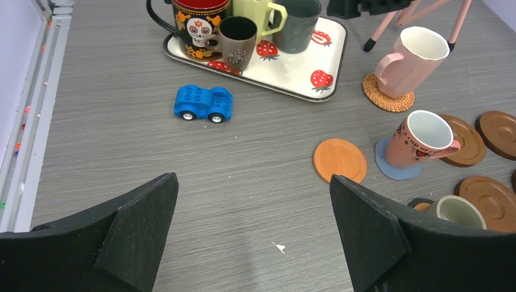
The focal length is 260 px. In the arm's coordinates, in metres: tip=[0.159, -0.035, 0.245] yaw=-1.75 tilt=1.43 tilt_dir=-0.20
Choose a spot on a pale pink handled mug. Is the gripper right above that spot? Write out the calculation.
Pale pink handled mug: pixel (418, 64)
Spot straight below the gripper: (236, 254)
Offset right in the picture ≈ 0.283 m
Offset up in the picture ≈ 0.277 m
Picture right, in the arm's axes = (cos(yaw), sin(yaw)) = (cos(-1.75), sin(-1.75)) = (-0.178, -0.984)
Picture up, in the arm's axes = (-sin(yaw), cos(yaw)) = (0.984, -0.178)
Move = offset right × picture right + offset up × picture up = 0.283 × (-0.178, -0.984) + 0.277 × (0.984, -0.178) = (0.222, -0.328) m
Target = tip + move = (0.159, -0.035) + (0.222, -0.328) = (0.381, -0.363) m
Distance to move = √(0.222² + (-0.328)²) = 0.396 m
Lined up (within 0.02 m)? 0.396 ≥ 0.02, so no
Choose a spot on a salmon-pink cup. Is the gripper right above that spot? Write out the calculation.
Salmon-pink cup: pixel (409, 150)
Spot straight below the gripper: (236, 254)
Offset right in the picture ≈ 0.249 m
Offset up in the picture ≈ 0.137 m
Picture right, in the arm's axes = (cos(yaw), sin(yaw)) = (cos(-1.75), sin(-1.75)) = (-0.178, -0.984)
Picture up, in the arm's axes = (-sin(yaw), cos(yaw)) = (0.984, -0.178)
Move = offset right × picture right + offset up × picture up = 0.249 × (-0.178, -0.984) + 0.137 × (0.984, -0.178) = (0.090, -0.269) m
Target = tip + move = (0.159, -0.035) + (0.090, -0.269) = (0.249, -0.304) m
Distance to move = √(0.090² + (-0.269)²) = 0.284 m
Lined up (within 0.02 m)? 0.284 ≥ 0.02, so no
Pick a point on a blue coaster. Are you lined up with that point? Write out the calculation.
Blue coaster: pixel (397, 173)
Spot straight below the gripper: (236, 254)
Offset right in the picture ≈ 0.262 m
Offset up in the picture ≈ 0.128 m
Picture right, in the arm's axes = (cos(yaw), sin(yaw)) = (cos(-1.75), sin(-1.75)) = (-0.178, -0.984)
Picture up, in the arm's axes = (-sin(yaw), cos(yaw)) = (0.984, -0.178)
Move = offset right × picture right + offset up × picture up = 0.262 × (-0.178, -0.984) + 0.128 × (0.984, -0.178) = (0.079, -0.281) m
Target = tip + move = (0.159, -0.035) + (0.079, -0.281) = (0.238, -0.316) m
Distance to move = √(0.079² + (-0.281)²) = 0.292 m
Lined up (within 0.02 m)? 0.292 ≥ 0.02, so no
